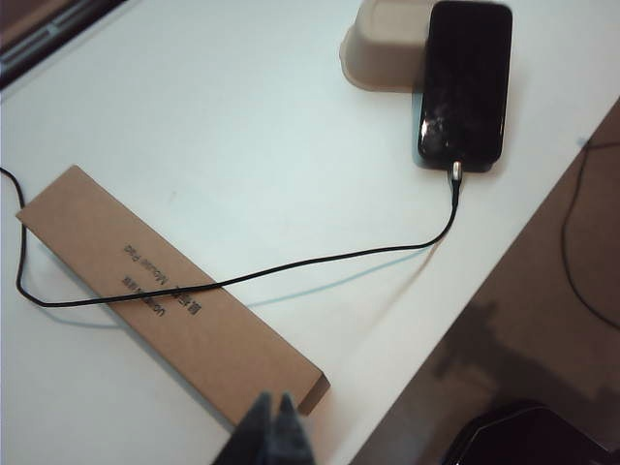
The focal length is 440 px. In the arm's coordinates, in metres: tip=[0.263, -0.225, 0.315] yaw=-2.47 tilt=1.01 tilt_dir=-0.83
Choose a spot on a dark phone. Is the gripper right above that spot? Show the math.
Dark phone: at (468, 46)
Going straight down, the gripper lands at: (340, 457)
Gap right in the image ≈ 0.132 m
Gap up in the image ≈ 0.370 m
Image right, in the arm's axes = (cos(yaw), sin(yaw)) = (cos(-2.47), sin(-2.47)) = (-0.783, -0.622)
Image up, in the arm's axes = (-sin(yaw), cos(yaw)) = (0.622, -0.783)
Move = gap right × image right + gap up × image up = 0.132 × (-0.783, -0.622) + 0.370 × (0.622, -0.783) = (0.127, -0.372) m
Goal = tip + move = (0.263, -0.225) + (0.127, -0.372) = (0.390, -0.597) m
Distance to move = √(0.127² + (-0.372)²) = 0.393 m
Lined up (within 0.02 m)? 0.393 ≥ 0.02, so no
